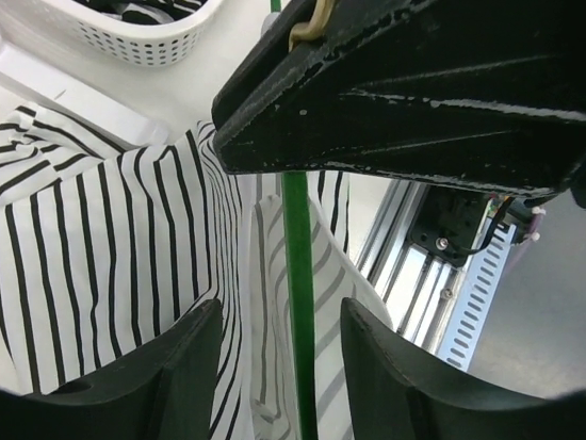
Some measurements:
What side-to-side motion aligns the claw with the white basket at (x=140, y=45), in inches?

left: 4.8 in

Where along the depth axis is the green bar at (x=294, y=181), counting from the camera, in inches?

about 4.5 in

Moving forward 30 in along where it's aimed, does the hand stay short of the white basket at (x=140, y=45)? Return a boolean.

false

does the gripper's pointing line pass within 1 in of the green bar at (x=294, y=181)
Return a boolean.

false

